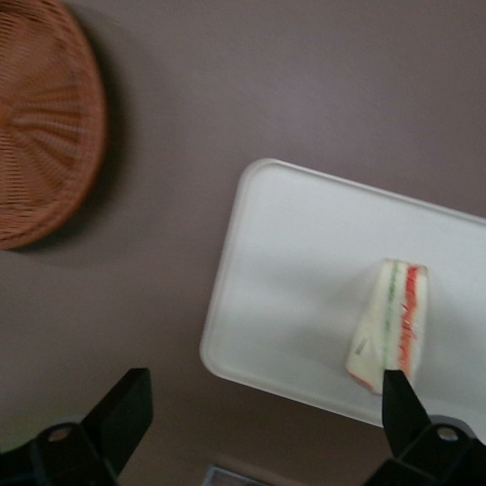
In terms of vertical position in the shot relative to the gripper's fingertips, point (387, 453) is further down.
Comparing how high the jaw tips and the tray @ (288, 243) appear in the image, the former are lower.
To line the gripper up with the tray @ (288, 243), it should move 0 centimeters right and 1 centimeter up.
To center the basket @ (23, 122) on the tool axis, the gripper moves 29 centimeters left and 15 centimeters up.
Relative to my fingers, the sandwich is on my right.
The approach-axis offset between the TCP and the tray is 28 centimeters.
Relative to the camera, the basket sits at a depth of 44 centimeters.
